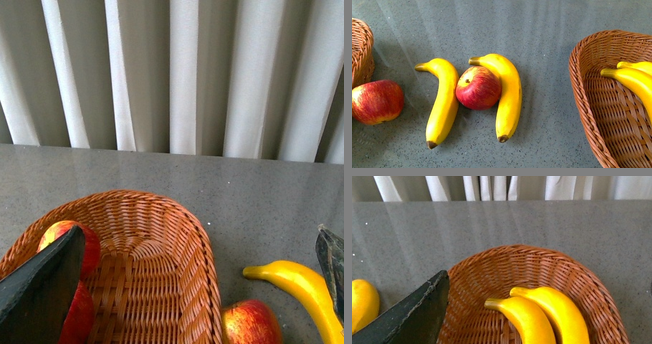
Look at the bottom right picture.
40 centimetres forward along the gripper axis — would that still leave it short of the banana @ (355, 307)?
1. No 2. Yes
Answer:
1.
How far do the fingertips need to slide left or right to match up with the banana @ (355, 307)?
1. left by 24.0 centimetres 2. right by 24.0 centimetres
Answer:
1.
